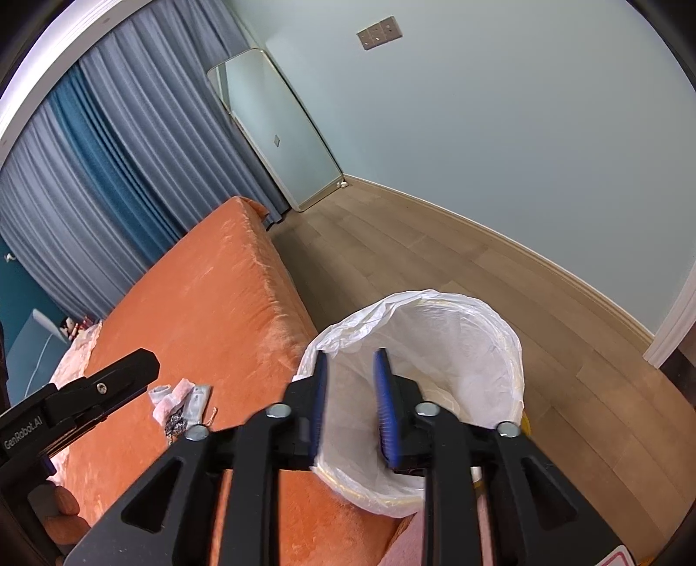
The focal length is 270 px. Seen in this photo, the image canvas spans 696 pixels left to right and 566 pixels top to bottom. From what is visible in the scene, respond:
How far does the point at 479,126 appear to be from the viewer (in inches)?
26.59

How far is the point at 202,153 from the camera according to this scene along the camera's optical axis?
62.71 inches

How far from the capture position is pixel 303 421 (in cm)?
7.9

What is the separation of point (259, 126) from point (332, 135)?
0.575 m

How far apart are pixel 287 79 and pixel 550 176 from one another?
1963mm

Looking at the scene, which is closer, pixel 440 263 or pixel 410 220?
pixel 440 263

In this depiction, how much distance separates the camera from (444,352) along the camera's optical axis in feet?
1.245

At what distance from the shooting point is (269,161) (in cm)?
186.1

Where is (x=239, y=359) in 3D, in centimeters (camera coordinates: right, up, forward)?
(-19.9, -12.1, 45.1)

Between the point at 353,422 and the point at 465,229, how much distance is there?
1.016 meters

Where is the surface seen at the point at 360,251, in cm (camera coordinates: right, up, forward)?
(5.5, 20.8, 137.1)

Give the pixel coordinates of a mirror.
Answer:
(279,131)

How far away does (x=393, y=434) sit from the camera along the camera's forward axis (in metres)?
0.077

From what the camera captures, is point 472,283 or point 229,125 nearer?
point 472,283

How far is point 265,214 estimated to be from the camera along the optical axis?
5.270 ft

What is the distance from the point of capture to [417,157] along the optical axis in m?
1.104

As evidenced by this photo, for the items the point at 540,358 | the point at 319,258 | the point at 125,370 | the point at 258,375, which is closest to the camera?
the point at 125,370

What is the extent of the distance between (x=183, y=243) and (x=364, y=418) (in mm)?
1427
